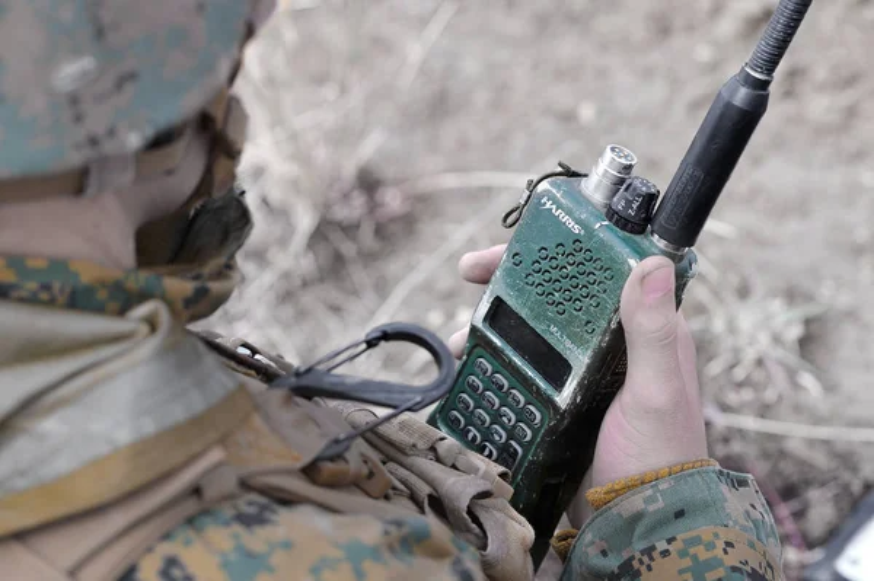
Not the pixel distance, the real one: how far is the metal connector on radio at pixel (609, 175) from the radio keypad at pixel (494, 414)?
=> About 15.3 cm.
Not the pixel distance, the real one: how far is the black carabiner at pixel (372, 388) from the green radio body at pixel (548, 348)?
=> About 18.0 cm.
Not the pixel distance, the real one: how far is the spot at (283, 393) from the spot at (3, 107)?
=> About 17.4 cm.
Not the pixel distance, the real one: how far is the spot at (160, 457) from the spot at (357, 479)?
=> About 10.3 cm.
